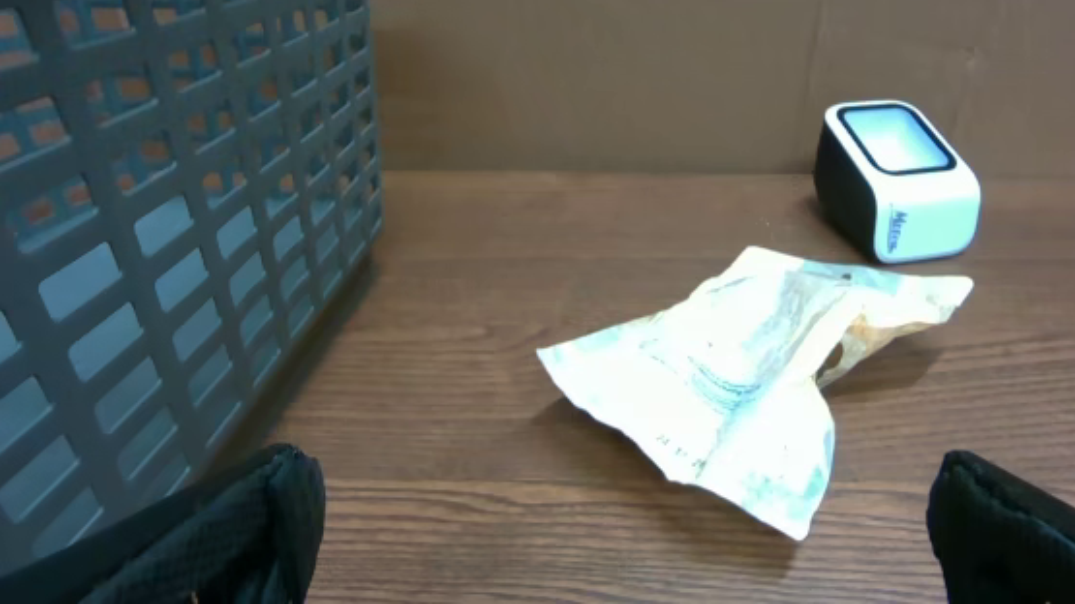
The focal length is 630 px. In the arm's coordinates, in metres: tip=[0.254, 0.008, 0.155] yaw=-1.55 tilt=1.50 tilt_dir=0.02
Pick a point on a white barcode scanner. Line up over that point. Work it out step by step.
White barcode scanner: at (895, 182)
Spot straight below the gripper: below the image
Gap right in the image ≈ 0.202 m
Gap up in the image ≈ 0.353 m
Image right, in the arm's axes = (cos(yaw), sin(yaw)) = (cos(-1.55), sin(-1.55)) = (0.021, -1.000)
Image up, in the arm's axes = (-sin(yaw), cos(yaw)) = (1.000, 0.021)
Move = gap right × image right + gap up × image up = 0.202 × (0.021, -1.000) + 0.353 × (1.000, 0.021) = (0.357, -0.195) m
Target = tip + move = (0.254, 0.008) + (0.357, -0.195) = (0.611, -0.187) m
Length of the move = √(0.357² + (-0.195)²) = 0.407 m
Lined up before moving (within 0.02 m)? 0.407 ≥ 0.02, so no
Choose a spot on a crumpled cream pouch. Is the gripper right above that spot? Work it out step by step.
Crumpled cream pouch: at (744, 374)
Spot straight below the gripper: below the image
Gap right in the image ≈ 0.066 m
Gap up in the image ≈ 0.174 m
Image right, in the arm's axes = (cos(yaw), sin(yaw)) = (cos(-1.55), sin(-1.55)) = (0.021, -1.000)
Image up, in the arm's axes = (-sin(yaw), cos(yaw)) = (1.000, 0.021)
Move = gap right × image right + gap up × image up = 0.066 × (0.021, -1.000) + 0.174 × (1.000, 0.021) = (0.175, -0.062) m
Target = tip + move = (0.254, 0.008) + (0.175, -0.062) = (0.429, -0.054) m
Length of the move = √(0.175² + (-0.062)²) = 0.186 m
Lined up (within 0.02 m)? 0.186 ≥ 0.02, so no
